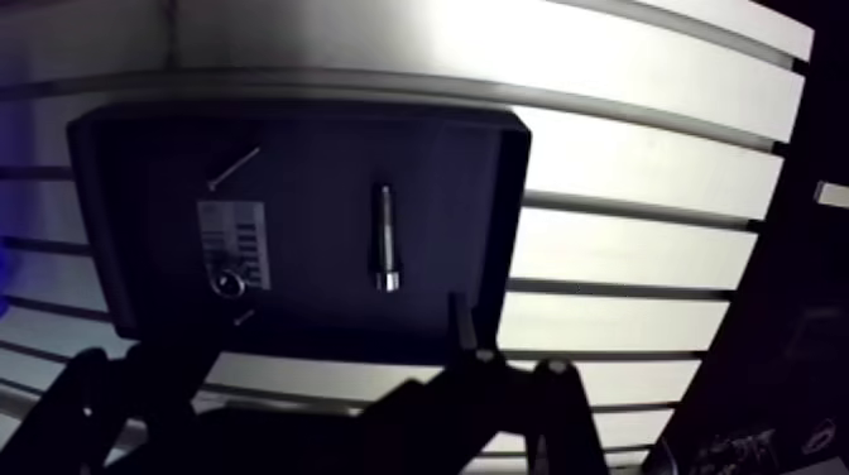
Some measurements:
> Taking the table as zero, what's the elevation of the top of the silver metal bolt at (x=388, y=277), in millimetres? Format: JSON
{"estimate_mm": 21}
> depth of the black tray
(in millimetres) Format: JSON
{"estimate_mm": 213}
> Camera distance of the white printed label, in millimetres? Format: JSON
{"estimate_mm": 230}
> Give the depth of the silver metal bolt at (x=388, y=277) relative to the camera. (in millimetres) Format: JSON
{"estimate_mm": 228}
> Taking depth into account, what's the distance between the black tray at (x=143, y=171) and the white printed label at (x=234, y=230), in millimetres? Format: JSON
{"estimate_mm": 58}
